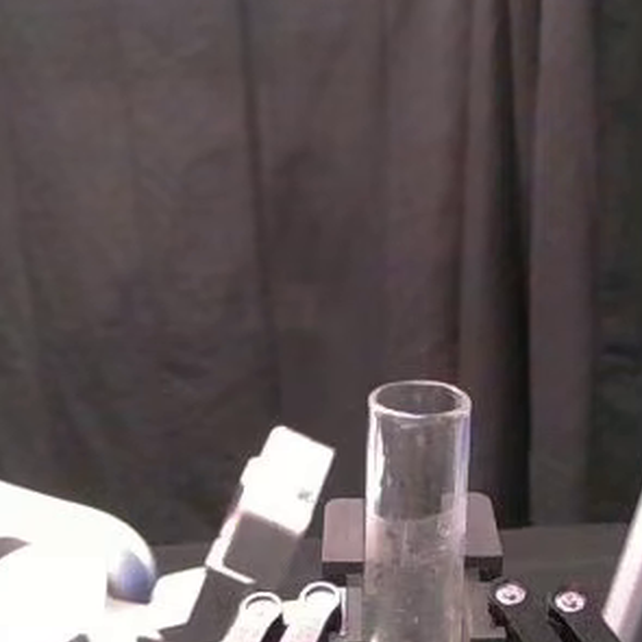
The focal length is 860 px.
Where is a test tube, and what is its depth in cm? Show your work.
Position in the image: (403, 612)
Opposite edges: (367, 538), (462, 540)
Span in pixels = sqrt((462 - 367)^2 + (540 - 538)^2) = 95 px
True span ≈ 1.6 cm
Distance from the camera = focal length * true span / span in pixels = 860 * 1.6 / 95 = 14.5 cm
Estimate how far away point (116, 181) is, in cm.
120.2
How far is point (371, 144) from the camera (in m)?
1.184
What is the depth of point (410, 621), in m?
0.142
